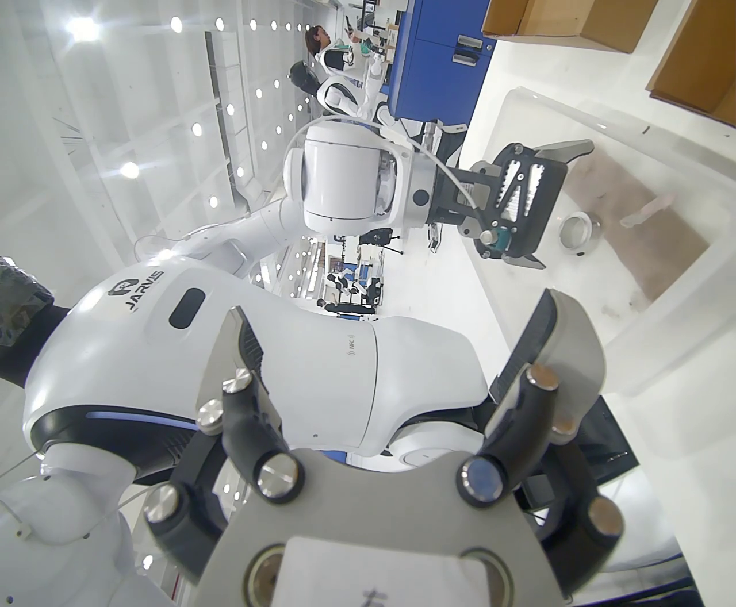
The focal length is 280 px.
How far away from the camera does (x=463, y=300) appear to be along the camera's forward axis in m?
1.863

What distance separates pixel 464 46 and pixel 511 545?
1.563 metres

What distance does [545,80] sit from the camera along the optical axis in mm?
395

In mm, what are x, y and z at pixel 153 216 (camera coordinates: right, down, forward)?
(-3047, -1000, 3539)

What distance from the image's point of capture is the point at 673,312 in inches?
8.16

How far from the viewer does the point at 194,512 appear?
0.060 metres

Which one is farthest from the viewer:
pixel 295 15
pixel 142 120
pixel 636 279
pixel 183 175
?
pixel 295 15

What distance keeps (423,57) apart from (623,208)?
49.37 inches

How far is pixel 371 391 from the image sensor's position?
0.406 meters

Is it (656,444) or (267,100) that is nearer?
(656,444)

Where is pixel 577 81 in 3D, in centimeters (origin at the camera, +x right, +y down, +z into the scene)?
(25.4, -26.8, 33.5)

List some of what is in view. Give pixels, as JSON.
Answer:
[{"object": "ring", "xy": [578, 229]}, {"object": "clear plastic bin", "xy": [662, 367]}]

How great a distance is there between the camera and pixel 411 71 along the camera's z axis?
3.811 feet

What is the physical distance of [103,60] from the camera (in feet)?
7.990

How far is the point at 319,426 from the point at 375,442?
0.091 metres

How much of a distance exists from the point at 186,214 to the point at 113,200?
1.160m

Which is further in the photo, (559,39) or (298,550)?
(559,39)

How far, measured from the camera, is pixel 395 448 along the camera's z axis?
1.383ft
